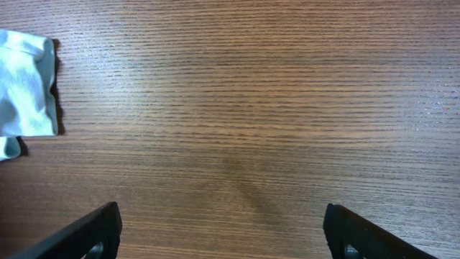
Operator: Give the distance from the end effector fingertips to the cloth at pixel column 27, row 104.
a: 347 mm
b: 167 mm
Robot: b
